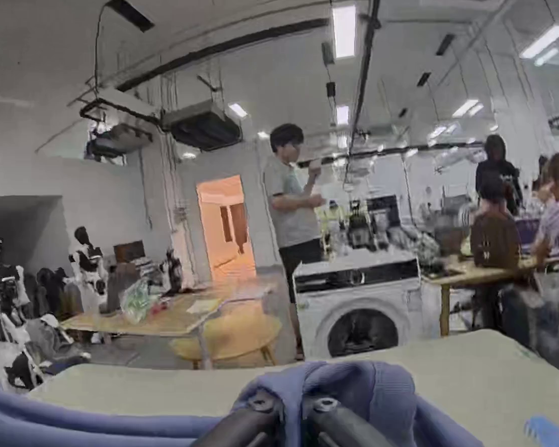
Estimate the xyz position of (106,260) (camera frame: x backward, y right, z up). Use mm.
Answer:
(-4737, -3249, -595)

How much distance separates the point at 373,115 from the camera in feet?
25.511

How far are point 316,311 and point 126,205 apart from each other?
5.577 metres

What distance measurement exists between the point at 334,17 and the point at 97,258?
4227 millimetres

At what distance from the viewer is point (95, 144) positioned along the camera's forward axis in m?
4.935

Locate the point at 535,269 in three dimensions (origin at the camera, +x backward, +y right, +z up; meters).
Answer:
(-0.989, 1.221, -0.172)

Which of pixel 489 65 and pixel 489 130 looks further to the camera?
pixel 489 130

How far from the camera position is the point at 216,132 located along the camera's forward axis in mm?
5651

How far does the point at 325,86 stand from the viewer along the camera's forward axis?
7.532 meters

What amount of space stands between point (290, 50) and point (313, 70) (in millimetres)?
1103

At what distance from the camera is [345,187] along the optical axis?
25.278ft

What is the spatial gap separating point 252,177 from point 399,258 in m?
5.411

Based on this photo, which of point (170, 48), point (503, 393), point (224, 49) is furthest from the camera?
point (170, 48)

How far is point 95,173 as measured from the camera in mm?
4965

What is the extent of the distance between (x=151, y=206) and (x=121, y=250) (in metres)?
1.426

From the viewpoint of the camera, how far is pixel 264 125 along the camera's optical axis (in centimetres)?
761.8

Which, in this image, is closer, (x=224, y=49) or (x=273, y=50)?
(x=224, y=49)

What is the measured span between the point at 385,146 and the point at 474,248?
7297 mm

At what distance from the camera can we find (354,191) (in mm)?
7701

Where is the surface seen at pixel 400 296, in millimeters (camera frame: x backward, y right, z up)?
(-1186, 547, -319)

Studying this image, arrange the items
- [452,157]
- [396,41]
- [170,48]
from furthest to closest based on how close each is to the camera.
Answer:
[452,157] → [396,41] → [170,48]

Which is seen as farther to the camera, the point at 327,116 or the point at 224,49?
the point at 327,116

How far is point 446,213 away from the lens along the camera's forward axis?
2.095 m
